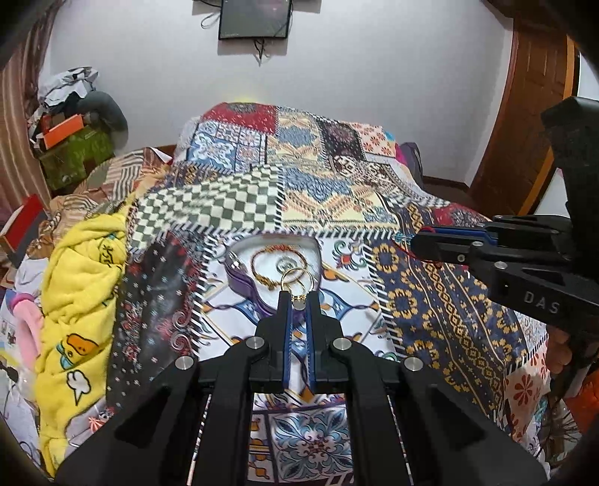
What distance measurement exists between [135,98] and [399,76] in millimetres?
1791

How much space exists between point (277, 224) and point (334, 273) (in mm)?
98

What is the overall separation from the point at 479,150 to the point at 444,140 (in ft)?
1.628

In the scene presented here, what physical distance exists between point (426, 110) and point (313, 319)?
1898 mm

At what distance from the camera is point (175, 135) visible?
50.69 inches

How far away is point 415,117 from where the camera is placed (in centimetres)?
140.6

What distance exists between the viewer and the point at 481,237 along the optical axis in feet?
0.393

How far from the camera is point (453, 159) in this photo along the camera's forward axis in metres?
1.691

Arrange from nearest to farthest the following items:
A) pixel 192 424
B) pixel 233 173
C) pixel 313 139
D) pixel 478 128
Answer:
1. pixel 192 424
2. pixel 233 173
3. pixel 313 139
4. pixel 478 128

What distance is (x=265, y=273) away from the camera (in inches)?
8.62

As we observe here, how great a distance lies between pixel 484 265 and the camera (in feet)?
0.295

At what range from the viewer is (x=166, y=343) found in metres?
0.188

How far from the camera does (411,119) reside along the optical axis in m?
1.418

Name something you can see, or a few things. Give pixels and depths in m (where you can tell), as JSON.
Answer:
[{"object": "wooden door", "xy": [523, 130]}, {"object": "purple heart-shaped tin", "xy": [239, 283], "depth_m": 0.214}, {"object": "gold hoop earring", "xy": [295, 279]}, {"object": "yellow cartoon blanket", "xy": [82, 295]}, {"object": "red-and-gold bracelet", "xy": [264, 257]}, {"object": "dark screen", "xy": [254, 19]}]

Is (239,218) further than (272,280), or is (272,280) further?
(239,218)

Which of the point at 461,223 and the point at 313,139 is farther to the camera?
the point at 313,139

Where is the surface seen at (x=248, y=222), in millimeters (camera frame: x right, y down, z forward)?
(-68, -25, 296)

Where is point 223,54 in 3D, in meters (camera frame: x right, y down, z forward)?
(-0.458, -1.114, 0.972)
